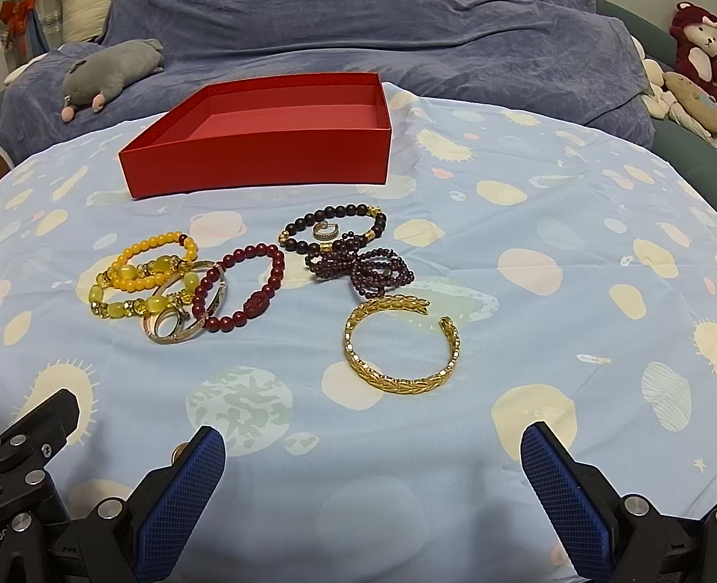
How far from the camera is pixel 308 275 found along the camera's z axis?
219 millimetres

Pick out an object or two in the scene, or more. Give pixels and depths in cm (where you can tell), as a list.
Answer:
- thin gold bangle (175, 332)
- gold cuff (402, 356): 17.8 cm
- dark red bead bracelet (244, 291)
- empty red box (259, 157): 27.7 cm

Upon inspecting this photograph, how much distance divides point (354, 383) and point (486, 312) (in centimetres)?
8.6

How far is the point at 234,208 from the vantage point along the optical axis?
271mm

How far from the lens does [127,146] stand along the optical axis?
274mm

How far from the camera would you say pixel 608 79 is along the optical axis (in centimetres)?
90.1

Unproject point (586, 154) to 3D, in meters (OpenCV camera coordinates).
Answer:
(0.303, -0.194, 0.406)

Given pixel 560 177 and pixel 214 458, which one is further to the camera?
pixel 560 177

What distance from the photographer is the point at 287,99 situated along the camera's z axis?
0.452 m

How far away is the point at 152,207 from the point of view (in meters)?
0.284

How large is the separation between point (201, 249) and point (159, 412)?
122 mm

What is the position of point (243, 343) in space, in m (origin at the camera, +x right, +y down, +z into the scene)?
(-0.060, 0.026, 0.183)

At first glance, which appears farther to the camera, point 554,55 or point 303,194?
point 554,55

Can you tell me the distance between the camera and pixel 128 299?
8.13 inches

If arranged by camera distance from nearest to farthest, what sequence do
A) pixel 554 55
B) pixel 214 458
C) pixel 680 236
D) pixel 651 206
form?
1. pixel 214 458
2. pixel 680 236
3. pixel 651 206
4. pixel 554 55

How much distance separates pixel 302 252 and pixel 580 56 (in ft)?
4.415

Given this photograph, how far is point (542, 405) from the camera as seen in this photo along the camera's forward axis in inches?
6.12

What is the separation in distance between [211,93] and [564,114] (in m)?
0.934
